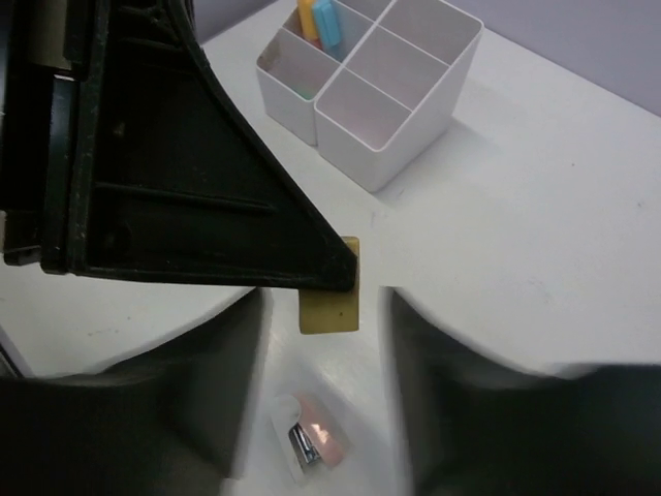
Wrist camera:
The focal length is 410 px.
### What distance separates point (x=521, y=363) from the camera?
36.2 cm

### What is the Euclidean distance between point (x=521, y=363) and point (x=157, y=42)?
36.8 cm

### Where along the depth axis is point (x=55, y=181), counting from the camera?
9.8 cm

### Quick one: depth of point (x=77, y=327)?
37.9 cm

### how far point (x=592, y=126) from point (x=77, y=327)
61.5 cm

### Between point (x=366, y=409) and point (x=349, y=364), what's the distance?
4.1 cm

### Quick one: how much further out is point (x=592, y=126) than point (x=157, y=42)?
39.0 cm

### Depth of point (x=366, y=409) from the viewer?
34.4 cm

